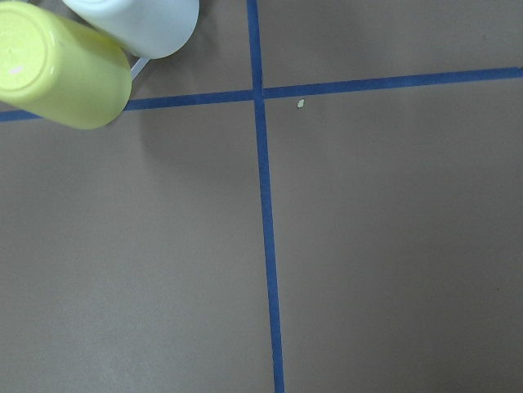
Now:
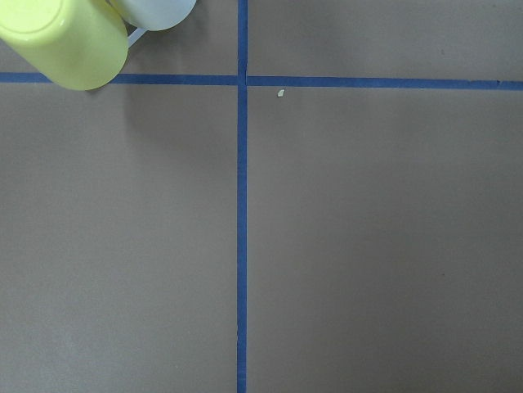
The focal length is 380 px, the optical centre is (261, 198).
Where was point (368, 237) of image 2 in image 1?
[409, 252]
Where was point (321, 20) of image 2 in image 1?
[340, 19]
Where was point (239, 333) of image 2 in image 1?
[274, 358]
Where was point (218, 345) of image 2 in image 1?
[254, 370]
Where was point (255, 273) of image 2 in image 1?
[287, 295]
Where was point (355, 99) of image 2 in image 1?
[384, 102]
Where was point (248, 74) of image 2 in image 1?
[264, 86]
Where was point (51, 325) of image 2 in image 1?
[89, 354]
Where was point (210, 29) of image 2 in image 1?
[220, 43]
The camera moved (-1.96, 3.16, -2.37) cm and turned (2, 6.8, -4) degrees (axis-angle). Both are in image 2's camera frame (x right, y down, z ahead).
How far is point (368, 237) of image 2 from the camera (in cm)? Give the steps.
Match in image 1: (409, 252)
Lens distortion: small
With the camera's turn undone = (409, 252) rotated by (-2, -6.8, 4) degrees = (355, 272)
Parallax in y = 272 − 237 = 35 px
Pixels from centre = 272 − 198 = 74 px
Depth = (focal length × move down − pixels from centre × move ahead) / parallax = (380 × 3.16 − 74 × (-2.37)) / 35 = (1200.8 − (-175.38)) / 35 = 1376.18 / 35 = 39.3 cm
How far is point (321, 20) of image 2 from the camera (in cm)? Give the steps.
Match in image 1: (340, 19)
Lens distortion: small
With the camera's turn undone = (340, 19) rotated by (-2, -6.8, 4) degrees = (304, 42)
Parallax in y = 42 − 20 = 22 px
Pixels from centre = 42 − 198 = -156 px
Depth = (focal length × move down − pixels from centre × move ahead) / parallax = (380 × 3.16 − (-156) × (-2.37)) / 22 = (1200.8 − 369.72) / 22 = 831.08 / 22 = 37.8 cm
